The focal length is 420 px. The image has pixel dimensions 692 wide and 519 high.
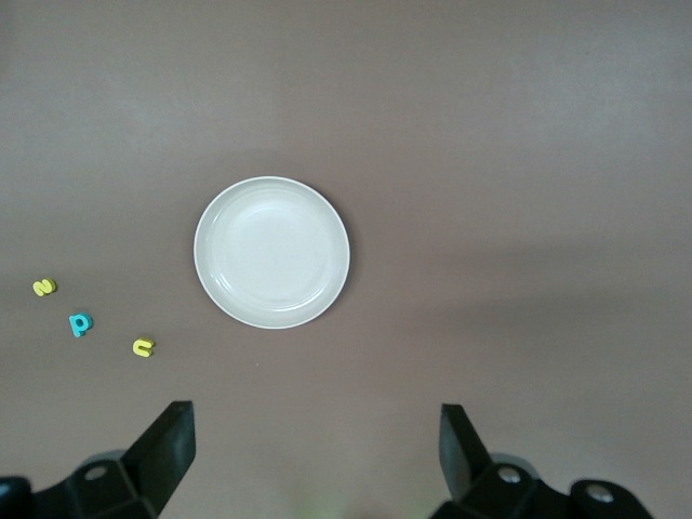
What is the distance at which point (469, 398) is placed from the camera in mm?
606

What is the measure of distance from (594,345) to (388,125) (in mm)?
420

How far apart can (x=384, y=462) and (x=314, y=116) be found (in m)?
0.507

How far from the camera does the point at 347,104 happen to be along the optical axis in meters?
0.516

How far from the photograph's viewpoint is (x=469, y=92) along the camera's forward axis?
51.3 centimetres

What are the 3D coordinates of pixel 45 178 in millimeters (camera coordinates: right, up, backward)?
(-392, 106, -536)

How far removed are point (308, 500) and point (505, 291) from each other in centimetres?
43.8

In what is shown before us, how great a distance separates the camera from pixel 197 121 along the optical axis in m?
0.521

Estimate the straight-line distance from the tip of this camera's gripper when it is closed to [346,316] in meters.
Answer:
0.415

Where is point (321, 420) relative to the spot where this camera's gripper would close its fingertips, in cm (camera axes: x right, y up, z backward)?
(-2.9, -17.4, -45.1)

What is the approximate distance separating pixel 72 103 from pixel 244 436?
1.662 feet

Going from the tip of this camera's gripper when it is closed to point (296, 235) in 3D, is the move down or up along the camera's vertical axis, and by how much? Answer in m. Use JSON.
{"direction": "up", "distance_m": 0.094}

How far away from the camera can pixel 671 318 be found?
0.580 m

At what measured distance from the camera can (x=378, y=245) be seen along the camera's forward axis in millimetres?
556

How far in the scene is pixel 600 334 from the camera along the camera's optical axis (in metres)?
0.585

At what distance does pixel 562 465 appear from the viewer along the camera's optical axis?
63.3cm

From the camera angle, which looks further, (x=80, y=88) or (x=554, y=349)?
(x=554, y=349)

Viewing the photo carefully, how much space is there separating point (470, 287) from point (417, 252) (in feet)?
0.289

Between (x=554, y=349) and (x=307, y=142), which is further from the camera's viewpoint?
(x=554, y=349)

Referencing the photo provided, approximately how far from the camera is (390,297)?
1.879 ft

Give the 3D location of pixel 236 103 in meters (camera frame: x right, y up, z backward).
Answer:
(-0.139, 0.196, -0.516)

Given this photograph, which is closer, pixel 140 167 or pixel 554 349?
pixel 140 167

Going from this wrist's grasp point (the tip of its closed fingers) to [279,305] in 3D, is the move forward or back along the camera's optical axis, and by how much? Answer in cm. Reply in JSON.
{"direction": "forward", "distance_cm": 40.5}

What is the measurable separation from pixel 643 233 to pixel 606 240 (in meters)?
0.051

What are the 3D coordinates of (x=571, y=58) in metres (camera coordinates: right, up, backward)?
(0.272, 0.247, -0.505)
